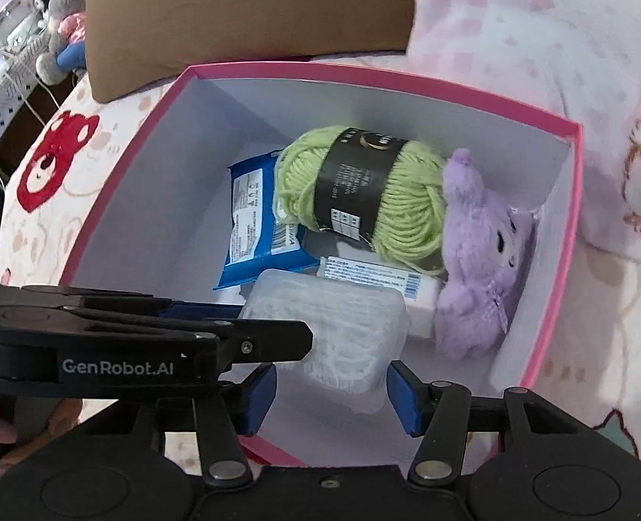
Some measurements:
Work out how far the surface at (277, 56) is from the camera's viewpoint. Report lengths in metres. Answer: 0.351 m
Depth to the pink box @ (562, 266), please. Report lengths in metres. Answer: 0.117 m
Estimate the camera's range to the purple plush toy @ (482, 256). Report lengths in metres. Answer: 0.171 m
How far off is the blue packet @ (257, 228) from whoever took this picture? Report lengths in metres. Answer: 0.269 m
